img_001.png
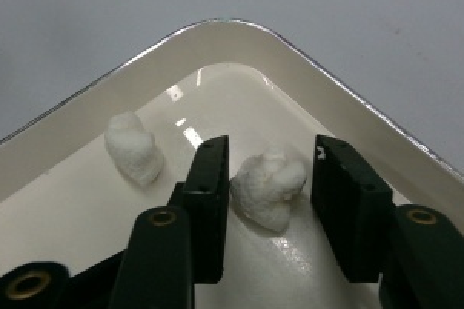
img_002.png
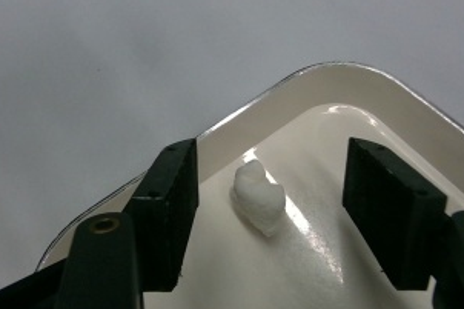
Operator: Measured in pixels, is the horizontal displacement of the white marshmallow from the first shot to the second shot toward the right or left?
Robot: right
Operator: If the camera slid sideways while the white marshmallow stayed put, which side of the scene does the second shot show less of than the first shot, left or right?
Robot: right
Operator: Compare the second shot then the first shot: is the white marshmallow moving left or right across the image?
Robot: left
